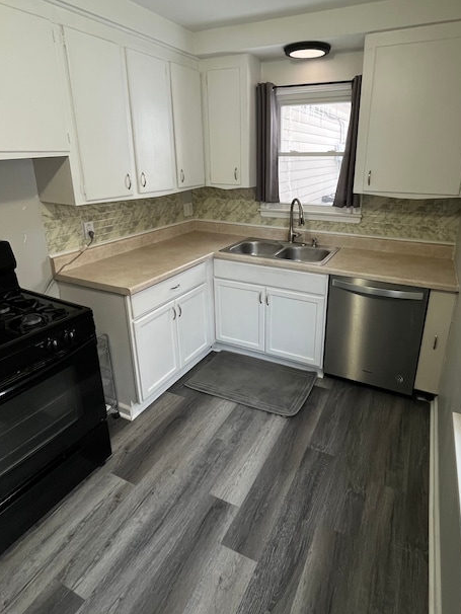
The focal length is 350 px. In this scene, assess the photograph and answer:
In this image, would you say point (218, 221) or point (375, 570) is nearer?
point (375, 570)

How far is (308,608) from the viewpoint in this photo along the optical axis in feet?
4.74

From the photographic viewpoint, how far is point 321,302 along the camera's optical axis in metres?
2.46

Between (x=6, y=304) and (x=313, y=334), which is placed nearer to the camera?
(x=6, y=304)

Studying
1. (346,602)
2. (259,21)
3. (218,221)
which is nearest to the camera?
(346,602)

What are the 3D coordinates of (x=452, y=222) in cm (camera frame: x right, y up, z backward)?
(159, 61, -233)

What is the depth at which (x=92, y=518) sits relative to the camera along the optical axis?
1855mm

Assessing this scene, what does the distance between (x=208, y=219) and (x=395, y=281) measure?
1.91 m

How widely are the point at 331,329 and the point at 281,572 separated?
55.6 inches

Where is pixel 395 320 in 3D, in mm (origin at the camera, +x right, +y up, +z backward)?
(1081, -78, -2223)

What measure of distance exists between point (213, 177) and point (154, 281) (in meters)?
1.22

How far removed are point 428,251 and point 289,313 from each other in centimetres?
113

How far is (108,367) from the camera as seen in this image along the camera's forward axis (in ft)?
7.88

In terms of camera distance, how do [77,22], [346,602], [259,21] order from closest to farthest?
[346,602] → [77,22] → [259,21]

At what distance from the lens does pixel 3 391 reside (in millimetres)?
1544

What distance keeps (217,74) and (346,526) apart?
119 inches

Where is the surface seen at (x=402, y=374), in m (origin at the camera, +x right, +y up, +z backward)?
(1.18, -0.44, -2.35)

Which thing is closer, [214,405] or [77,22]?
[77,22]

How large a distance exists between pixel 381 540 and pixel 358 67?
2867 mm

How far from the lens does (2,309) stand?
1.89 meters

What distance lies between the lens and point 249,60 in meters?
2.48

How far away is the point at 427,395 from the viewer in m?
2.38

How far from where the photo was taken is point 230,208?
10.6 ft
